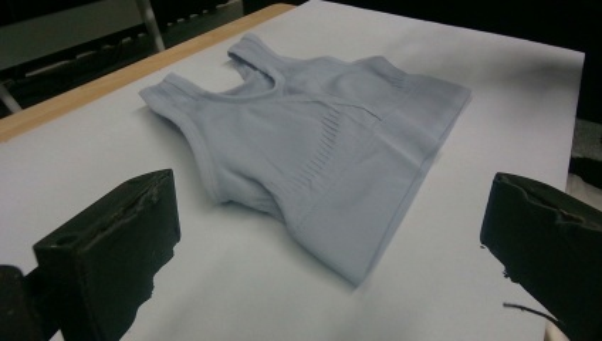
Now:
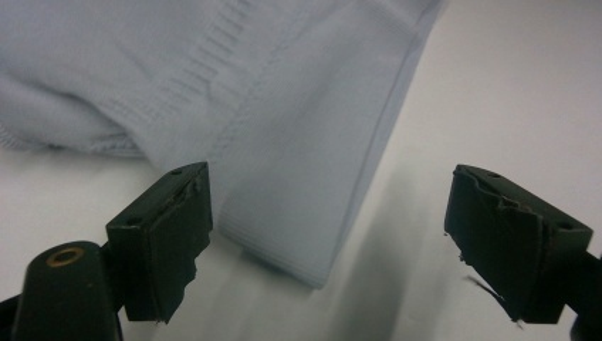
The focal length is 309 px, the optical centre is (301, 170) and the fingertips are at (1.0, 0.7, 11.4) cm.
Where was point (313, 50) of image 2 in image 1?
[362, 172]
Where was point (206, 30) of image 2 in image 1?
[311, 157]
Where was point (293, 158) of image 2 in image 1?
[348, 221]
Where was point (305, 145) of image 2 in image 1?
[355, 216]
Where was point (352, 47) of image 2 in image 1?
[383, 172]
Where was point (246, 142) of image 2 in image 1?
[326, 209]
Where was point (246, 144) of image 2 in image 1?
[326, 210]
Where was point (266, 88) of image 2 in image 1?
[337, 186]
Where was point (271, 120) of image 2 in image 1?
[339, 201]
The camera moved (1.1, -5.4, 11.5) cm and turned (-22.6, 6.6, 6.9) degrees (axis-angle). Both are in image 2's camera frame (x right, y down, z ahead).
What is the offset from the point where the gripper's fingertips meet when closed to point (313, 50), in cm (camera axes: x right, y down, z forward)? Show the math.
Same point in image 1: (362, 172)
Lens distortion: small, but the point shifts too little to triangulate reliably
Depth ≈ 13.9 cm
Right of the camera = (x - centre x) * depth / focal length = (313 - 301) * 13.9 / 309 = 0.5 cm
Down from the camera = (y - centre y) * depth / focal length = (50 - 170) * 13.9 / 309 = -5.4 cm
Offset = (right, down, depth) - fingertips = (0.5, -5.4, 13.9) - (1.0, 0.7, 11.4) = (-0.5, -6.1, 2.5) cm
Would closing now pinch that exact spot? no
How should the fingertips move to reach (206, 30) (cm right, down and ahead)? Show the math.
Same point in image 1: (311, 157)
Lens distortion: small
Without the rotation = (311, 157) rotated by (22.6, -6.6, -6.9) degrees = (264, 27)
Disparity in x = 264 - 206 = 58 px
Pixels from centre = 264 - 301 = -37 px
Depth = (focal length * move right - pixels from centre * move ahead) / disparity = (309 * 1.1 - (-37) * 11.5) / 58 = (339.9 - (-425.5)) / 58 = 765.4 / 58 = 13.2 cm
Right of the camera = (x - centre x) * depth / focal length = (206 - 301) * 13.2 / 309 = -4.1 cm
Down from the camera = (y - centre y) * depth / focal length = (30 - 170) * 13.2 / 309 = -6.0 cm
Offset = (right, down, depth) - fingertips = (-4.1, -6.0, 13.2) - (1.0, 0.7, 11.4) = (-5.1, -6.7, 1.8) cm
Would closing now pinch that exact spot? no
